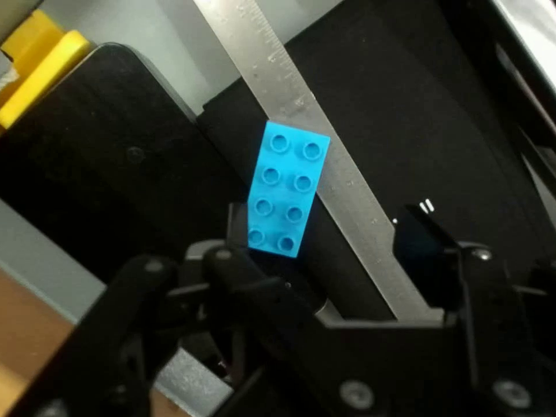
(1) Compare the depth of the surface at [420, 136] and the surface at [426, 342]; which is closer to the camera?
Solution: The surface at [426, 342] is the nearer one.
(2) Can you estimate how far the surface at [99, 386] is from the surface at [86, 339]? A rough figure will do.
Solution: About 14 mm.
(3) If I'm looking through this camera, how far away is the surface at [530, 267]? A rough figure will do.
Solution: Around 286 mm.
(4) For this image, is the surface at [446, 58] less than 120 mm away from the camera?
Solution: no
